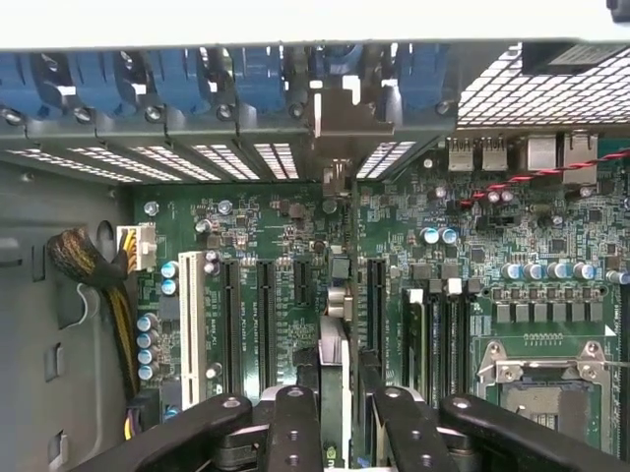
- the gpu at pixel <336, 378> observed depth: 130 millimeters
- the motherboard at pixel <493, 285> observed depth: 218 millimeters
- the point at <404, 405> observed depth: 97 millimeters
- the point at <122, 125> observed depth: 109 millimeters
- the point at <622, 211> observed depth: 217 millimeters
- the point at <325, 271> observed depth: 218 millimeters
